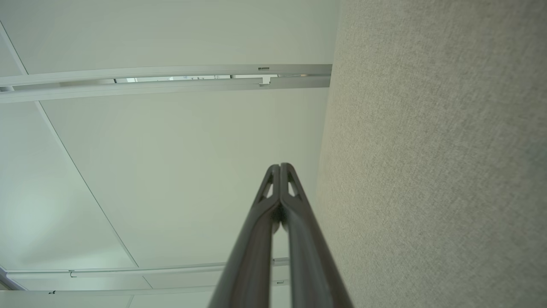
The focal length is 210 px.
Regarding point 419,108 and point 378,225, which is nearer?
point 419,108

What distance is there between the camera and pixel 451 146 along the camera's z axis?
0.448ft

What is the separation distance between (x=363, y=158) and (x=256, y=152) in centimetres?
60.7

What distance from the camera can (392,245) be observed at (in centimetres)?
20.5

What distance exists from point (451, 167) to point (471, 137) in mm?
24

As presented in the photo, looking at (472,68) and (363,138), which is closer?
(472,68)

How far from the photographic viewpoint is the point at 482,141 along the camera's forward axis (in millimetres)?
117

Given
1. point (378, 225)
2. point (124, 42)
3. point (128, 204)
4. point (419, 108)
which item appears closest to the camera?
point (419, 108)

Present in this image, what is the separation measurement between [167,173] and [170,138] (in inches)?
6.69

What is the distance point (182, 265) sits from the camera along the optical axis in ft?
4.00

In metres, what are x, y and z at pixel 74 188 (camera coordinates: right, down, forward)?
(-0.872, 0.149, 0.895)

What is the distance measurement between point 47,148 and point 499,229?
1.21 m

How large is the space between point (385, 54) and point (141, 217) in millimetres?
1173

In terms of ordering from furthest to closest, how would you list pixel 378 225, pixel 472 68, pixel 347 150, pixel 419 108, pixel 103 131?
pixel 103 131 → pixel 347 150 → pixel 378 225 → pixel 419 108 → pixel 472 68

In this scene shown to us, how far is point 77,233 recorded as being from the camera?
105.3 cm

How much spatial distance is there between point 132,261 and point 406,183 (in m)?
1.49

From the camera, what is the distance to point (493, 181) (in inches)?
4.42

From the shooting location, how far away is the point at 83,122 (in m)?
0.74

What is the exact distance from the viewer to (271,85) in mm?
702

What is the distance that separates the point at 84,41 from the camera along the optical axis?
60.2 cm

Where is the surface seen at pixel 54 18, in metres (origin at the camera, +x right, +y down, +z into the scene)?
(-0.633, -0.396, 0.565)

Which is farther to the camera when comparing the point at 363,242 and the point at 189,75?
the point at 189,75

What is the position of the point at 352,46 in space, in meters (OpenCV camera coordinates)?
(0.108, -0.145, 0.278)
